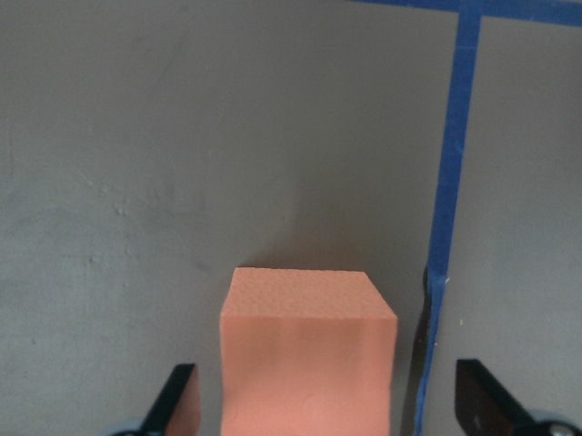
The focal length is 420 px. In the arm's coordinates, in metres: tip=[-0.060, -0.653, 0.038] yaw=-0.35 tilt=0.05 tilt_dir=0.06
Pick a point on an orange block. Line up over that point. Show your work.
Orange block: pixel (307, 336)
Where the gripper would land: (324, 371)
Gap right in the image ≈ -0.007 m
Gap up in the image ≈ 0.022 m
Image right, in the arm's axes = (cos(yaw), sin(yaw)) = (cos(-0.35), sin(-0.35)) = (0.939, -0.343)
Image up, in the arm's axes = (-sin(yaw), cos(yaw)) = (0.343, 0.939)
Move = gap right × image right + gap up × image up = -0.007 × (0.939, -0.343) + 0.022 × (0.343, 0.939) = (0.001, 0.023) m
Target = tip + move = (-0.060, -0.653) + (0.001, 0.023) = (-0.059, -0.630) m
Length of the move = √(0.001² + 0.023²) = 0.023 m
Already lined up (within 0.02 m)? 0.023 ≥ 0.02, so no
